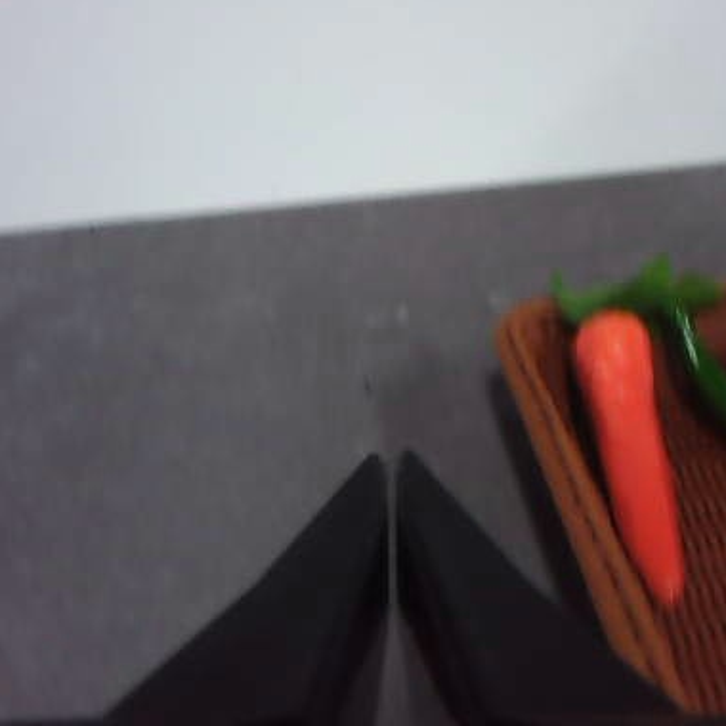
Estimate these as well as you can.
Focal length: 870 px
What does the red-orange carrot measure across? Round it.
1 inch

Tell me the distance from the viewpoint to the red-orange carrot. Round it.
16 inches

